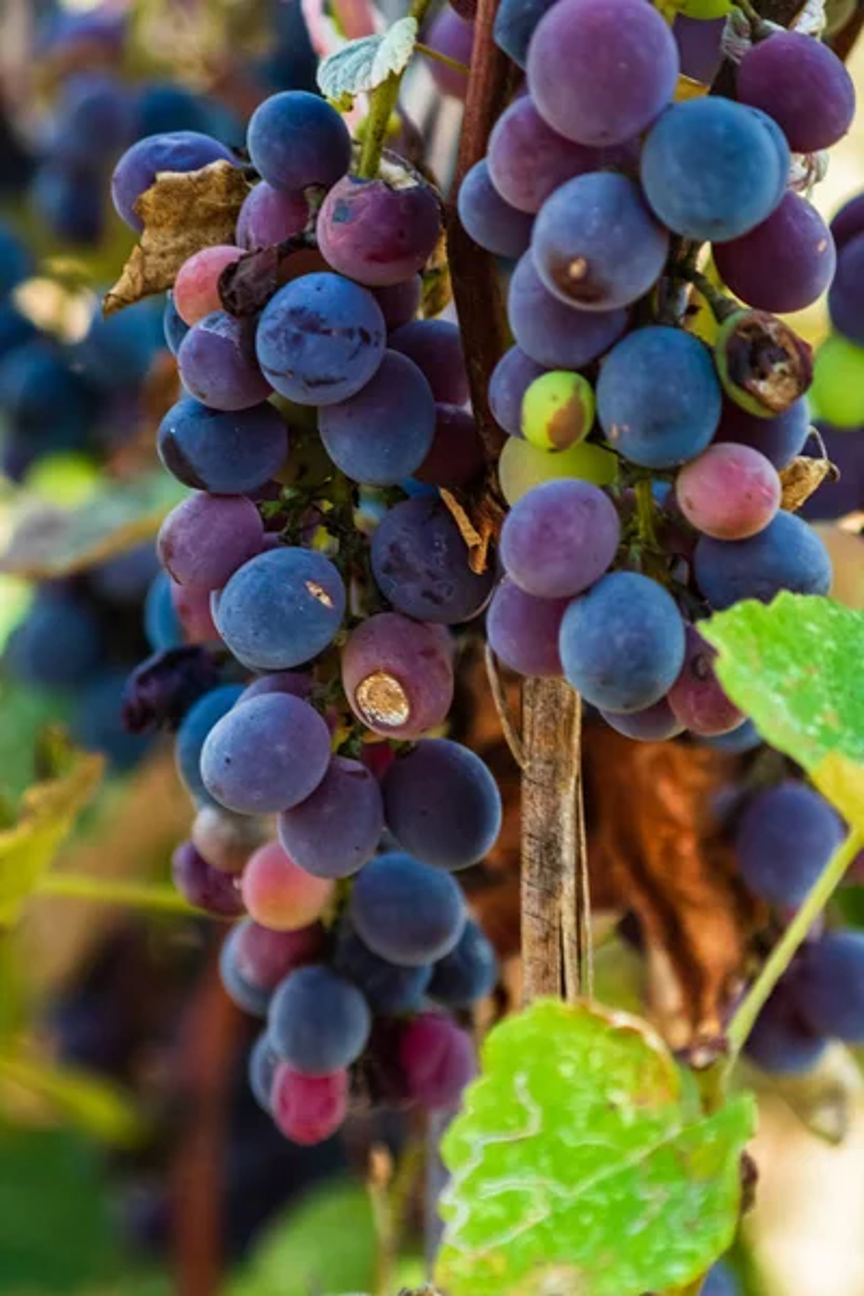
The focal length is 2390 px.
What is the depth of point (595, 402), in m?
0.271
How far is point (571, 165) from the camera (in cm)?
26.4
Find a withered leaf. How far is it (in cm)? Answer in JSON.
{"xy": [178, 227], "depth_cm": 30.7}
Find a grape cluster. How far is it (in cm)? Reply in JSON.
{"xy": [320, 627], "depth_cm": 29.6}
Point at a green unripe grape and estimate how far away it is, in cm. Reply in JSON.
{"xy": [551, 467], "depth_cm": 27.9}
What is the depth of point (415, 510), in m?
0.301
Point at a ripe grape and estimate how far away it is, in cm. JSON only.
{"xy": [713, 169], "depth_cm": 25.6}
